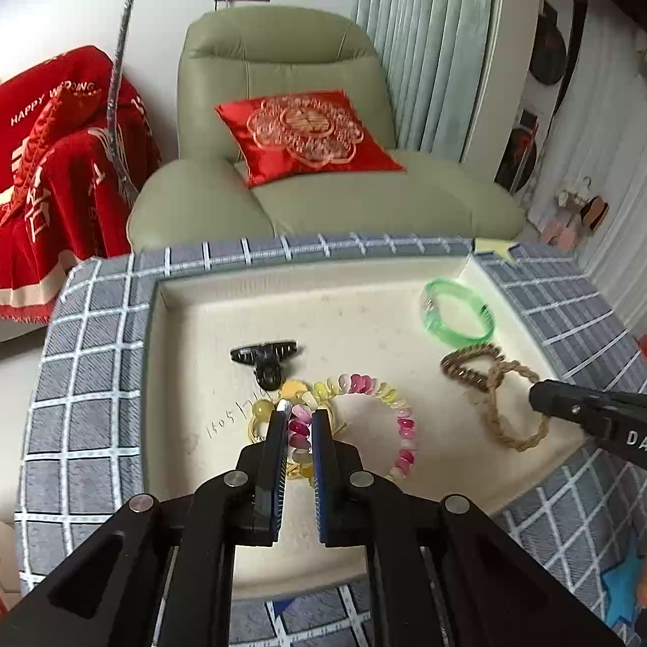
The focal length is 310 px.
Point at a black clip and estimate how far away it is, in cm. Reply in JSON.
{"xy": [265, 356], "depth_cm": 18.9}
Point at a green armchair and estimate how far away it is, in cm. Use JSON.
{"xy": [445, 196], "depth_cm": 63.0}
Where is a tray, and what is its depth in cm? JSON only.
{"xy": [351, 315], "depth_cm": 23.9}
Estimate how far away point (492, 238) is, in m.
0.611
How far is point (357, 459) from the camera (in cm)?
9.1
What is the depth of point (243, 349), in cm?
19.4
